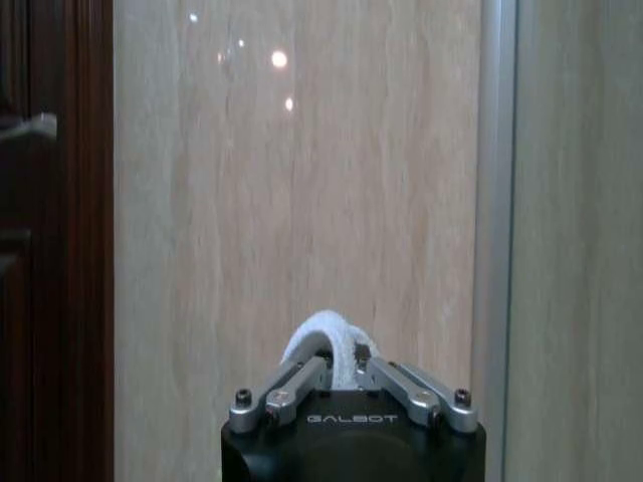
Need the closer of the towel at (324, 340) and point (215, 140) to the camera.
The towel at (324, 340)
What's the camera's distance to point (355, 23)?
Approximately 18.2 inches
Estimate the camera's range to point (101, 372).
Approximately 17.0 inches
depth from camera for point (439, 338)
Approximately 18.7 inches
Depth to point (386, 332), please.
Approximately 18.5 inches
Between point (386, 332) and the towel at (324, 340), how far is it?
Approximately 11.3 inches
